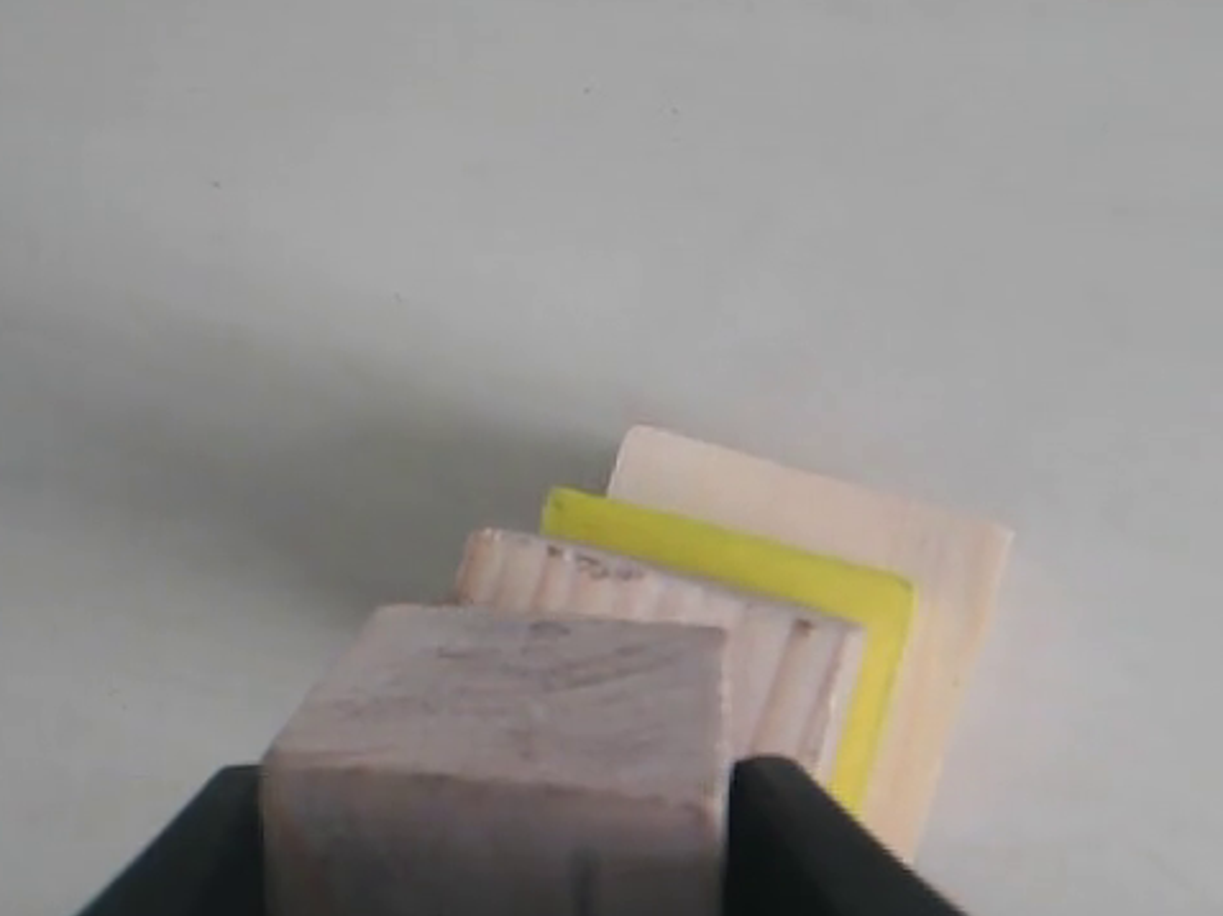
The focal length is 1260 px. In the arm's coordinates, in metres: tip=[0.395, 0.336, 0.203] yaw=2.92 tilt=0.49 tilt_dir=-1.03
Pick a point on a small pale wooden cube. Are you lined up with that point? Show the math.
Small pale wooden cube: at (489, 797)
Going straight down, the gripper lands at: (506, 860)
Offset right in the image ≈ 0.006 m
Offset up in the image ≈ 0.012 m
Image right, in the arm's axes = (cos(yaw), sin(yaw)) = (cos(2.92), sin(2.92)) = (-0.976, 0.220)
Image up, in the arm's axes = (-sin(yaw), cos(yaw)) = (-0.220, -0.976)
Move = offset right × image right + offset up × image up = 0.006 × (-0.976, 0.220) + 0.012 × (-0.220, -0.976) = (-0.008, -0.010) m
Target = tip + move = (0.395, 0.336) + (-0.008, -0.010) = (0.387, 0.326) m
Distance to move = √((-0.008)² + (-0.010)²) = 0.013 m
Lined up (within 0.02 m)? 0.013 < 0.02, so yes
